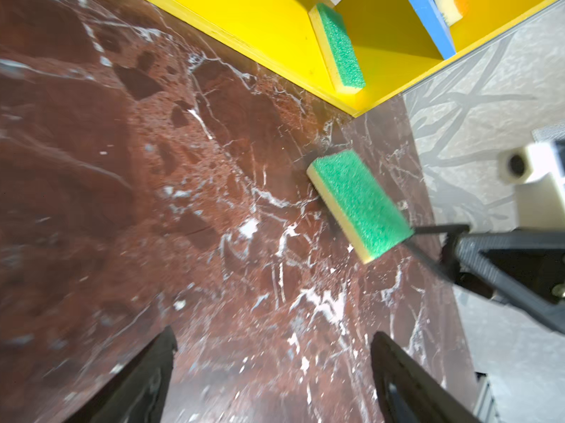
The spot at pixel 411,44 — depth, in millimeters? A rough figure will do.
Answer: 340mm
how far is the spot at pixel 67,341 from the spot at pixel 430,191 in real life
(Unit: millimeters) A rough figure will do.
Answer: 773mm
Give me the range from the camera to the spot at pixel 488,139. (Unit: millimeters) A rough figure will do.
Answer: 597mm
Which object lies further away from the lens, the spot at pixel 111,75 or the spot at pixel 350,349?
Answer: the spot at pixel 350,349
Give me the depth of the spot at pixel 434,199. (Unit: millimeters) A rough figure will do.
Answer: 674mm
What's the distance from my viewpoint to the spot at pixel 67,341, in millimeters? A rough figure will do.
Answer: 112mm
